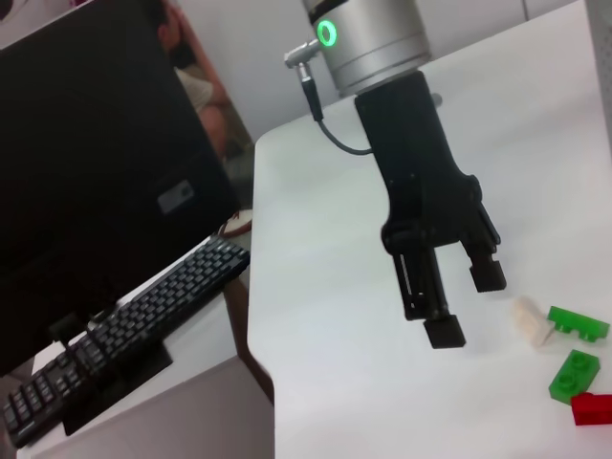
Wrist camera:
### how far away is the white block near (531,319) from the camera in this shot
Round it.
38cm

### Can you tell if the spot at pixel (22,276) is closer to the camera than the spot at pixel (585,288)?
no

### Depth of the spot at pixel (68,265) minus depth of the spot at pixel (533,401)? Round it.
41cm

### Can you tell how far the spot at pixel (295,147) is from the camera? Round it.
70cm

